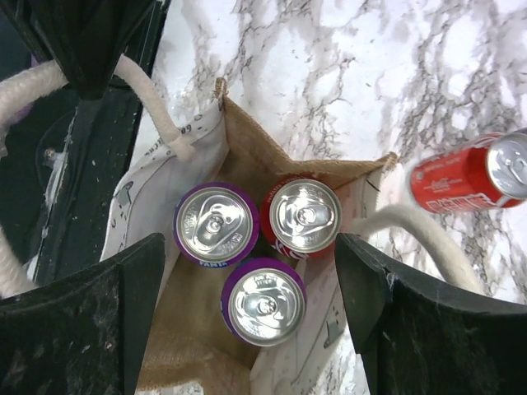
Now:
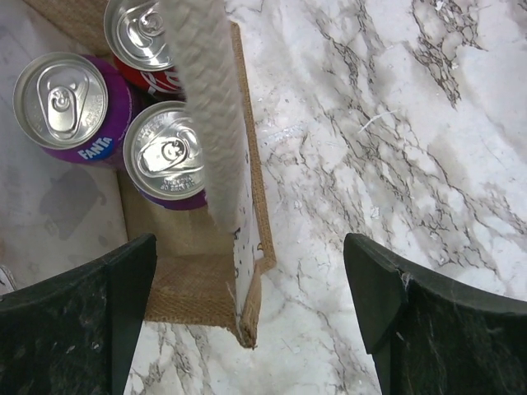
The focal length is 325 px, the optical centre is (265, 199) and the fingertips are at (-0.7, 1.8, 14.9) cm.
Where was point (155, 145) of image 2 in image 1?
[257, 295]
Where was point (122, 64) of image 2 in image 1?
[268, 226]
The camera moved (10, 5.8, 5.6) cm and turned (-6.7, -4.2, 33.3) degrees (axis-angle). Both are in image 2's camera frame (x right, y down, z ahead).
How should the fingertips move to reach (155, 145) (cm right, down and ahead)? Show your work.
Same point in image 1: (257, 295)
Lens distortion: small
Without the rotation = (257, 295) rotated by (6.7, 4.2, -33.3) degrees = (322, 240)
Disparity in x = 322 - 155 = 167 px
Pixels from centre = 322 - 265 = 57 px
Depth = (focal length · move right - pixels from centre · move ahead) / disparity = (325 · 10 - 57 · 5.6) / 167 = (3250 - 319.2) / 167 = 2930.8 / 167 = 17.5 cm
Right of the camera = (x - centre x) · depth / focal length = (155 - 265) · 17.5 / 325 = -5.9 cm
Down from the camera = (y - centre y) · depth / focal length = (145 - 199) · 17.5 / 325 = -2.9 cm
From the fingertips = (right, down, depth) - fingertips = (-5.9, -2.9, 17.5) - (-0.7, 1.8, 14.9) = (-5.2, -4.7, 2.6) cm
Between the fingers? no
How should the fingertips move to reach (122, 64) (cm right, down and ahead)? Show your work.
Same point in image 1: (268, 226)
Lens distortion: small
Without the rotation = (268, 226) rotated by (6.7, 4.2, -33.3) degrees = (294, 177)
Disparity in x = 294 - 122 = 172 px
Pixels from centre = 294 - 265 = 29 px
Depth = (focal length · move right - pixels from centre · move ahead) / disparity = (325 · 10 - 29 · 5.6) / 172 = (3250 - 162.4) / 172 = 3087.6 / 172 = 18.0 cm
Right of the camera = (x - centre x) · depth / focal length = (122 - 265) · 18.0 / 325 = -7.9 cm
Down from the camera = (y - centre y) · depth / focal length = (64 - 199) · 18.0 / 325 = -7.5 cm
From the fingertips = (right, down, depth) - fingertips = (-7.9, -7.5, 18.0) - (-0.7, 1.8, 14.9) = (-7.2, -9.3, 3.1) cm
Between the fingers? no
